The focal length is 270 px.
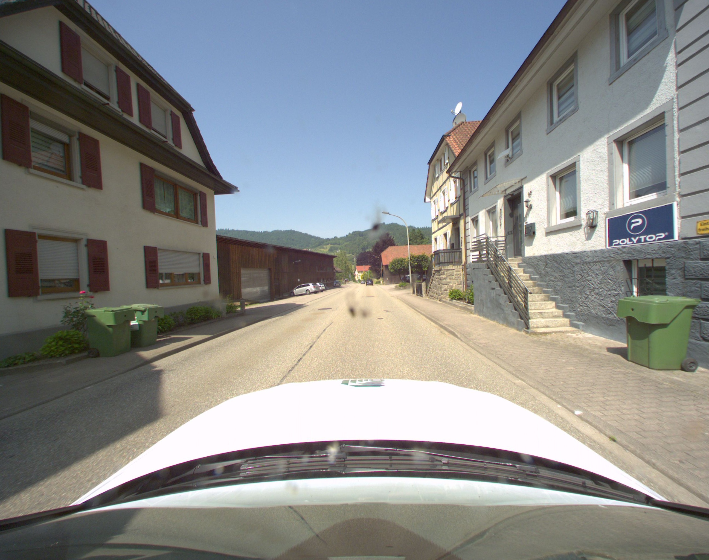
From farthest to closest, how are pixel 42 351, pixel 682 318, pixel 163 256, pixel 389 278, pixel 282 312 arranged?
1. pixel 389 278
2. pixel 282 312
3. pixel 163 256
4. pixel 42 351
5. pixel 682 318

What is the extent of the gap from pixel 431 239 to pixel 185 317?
17208mm

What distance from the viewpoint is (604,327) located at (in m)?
5.71

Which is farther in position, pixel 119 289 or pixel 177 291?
pixel 177 291

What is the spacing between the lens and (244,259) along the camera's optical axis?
30.2 m

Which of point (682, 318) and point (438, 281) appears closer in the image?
point (682, 318)

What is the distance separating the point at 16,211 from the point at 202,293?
22.4 ft

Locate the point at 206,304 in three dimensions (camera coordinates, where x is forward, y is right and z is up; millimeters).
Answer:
(11224, -6494, -1075)

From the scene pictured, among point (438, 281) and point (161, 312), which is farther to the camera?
point (438, 281)

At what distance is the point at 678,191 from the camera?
4249mm

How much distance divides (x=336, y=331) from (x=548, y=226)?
6.67 meters

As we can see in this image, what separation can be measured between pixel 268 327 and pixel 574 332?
8893 millimetres

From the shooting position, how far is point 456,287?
1463 centimetres

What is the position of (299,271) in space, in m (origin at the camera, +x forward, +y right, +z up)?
(43.72, -9.83, 1.13)

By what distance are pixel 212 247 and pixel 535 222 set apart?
45.8ft

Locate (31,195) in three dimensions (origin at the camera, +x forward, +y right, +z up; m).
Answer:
(6.36, -7.86, 1.96)

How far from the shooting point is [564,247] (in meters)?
6.88

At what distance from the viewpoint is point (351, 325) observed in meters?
8.92

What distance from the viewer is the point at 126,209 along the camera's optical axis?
882 centimetres

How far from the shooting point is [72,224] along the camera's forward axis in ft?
23.6

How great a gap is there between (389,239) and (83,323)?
7380 cm

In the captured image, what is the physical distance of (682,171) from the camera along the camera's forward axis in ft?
13.8

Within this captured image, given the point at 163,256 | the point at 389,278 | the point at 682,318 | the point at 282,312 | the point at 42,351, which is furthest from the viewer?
the point at 389,278
